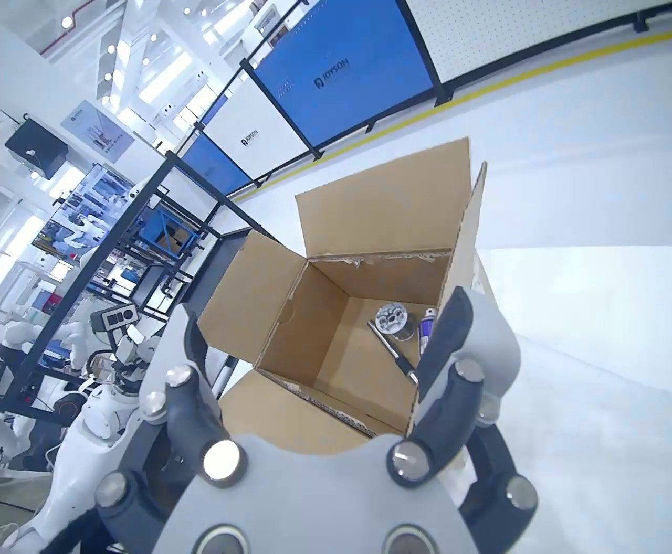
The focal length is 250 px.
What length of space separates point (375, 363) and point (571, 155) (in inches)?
55.34

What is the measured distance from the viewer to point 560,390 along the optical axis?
0.966 feet

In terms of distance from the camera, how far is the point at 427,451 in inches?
2.25

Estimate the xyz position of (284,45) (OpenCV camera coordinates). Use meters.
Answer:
(-0.348, -1.796, 1.861)

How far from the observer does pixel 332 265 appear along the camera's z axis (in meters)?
0.48

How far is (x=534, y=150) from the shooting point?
1.23m

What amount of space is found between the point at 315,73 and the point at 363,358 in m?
2.37

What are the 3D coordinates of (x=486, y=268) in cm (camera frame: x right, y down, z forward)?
(26.9, -1.4, 43.0)

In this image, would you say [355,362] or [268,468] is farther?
[355,362]

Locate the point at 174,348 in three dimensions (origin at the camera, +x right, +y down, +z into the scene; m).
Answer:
(-0.054, 0.025, 0.089)

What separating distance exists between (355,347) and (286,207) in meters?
2.23

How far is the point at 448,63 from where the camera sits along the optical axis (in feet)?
5.65

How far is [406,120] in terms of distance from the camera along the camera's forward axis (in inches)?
84.63

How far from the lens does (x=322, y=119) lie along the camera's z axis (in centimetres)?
236.4

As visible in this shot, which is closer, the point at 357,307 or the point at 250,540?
the point at 250,540

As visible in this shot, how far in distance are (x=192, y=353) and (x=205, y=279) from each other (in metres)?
1.00

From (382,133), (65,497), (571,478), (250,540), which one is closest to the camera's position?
(250,540)

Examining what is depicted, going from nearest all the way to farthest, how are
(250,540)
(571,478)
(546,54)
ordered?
(250,540), (571,478), (546,54)

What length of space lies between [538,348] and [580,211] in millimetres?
1022

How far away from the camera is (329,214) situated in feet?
1.41

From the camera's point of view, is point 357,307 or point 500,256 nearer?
point 500,256

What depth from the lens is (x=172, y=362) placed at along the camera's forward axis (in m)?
0.08

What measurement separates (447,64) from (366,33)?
2.027 ft
